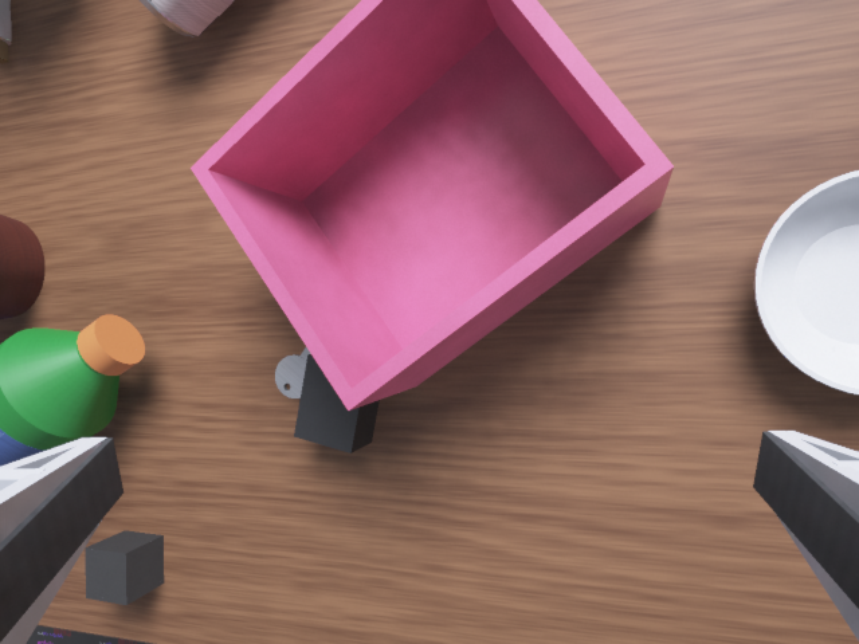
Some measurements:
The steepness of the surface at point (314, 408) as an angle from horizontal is 0°.
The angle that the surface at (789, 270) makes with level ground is 28°.
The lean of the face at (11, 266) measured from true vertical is 10°.
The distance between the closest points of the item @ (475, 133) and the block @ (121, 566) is 0.181 m.
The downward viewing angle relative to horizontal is 72°.
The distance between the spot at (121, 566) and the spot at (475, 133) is 0.295 m.
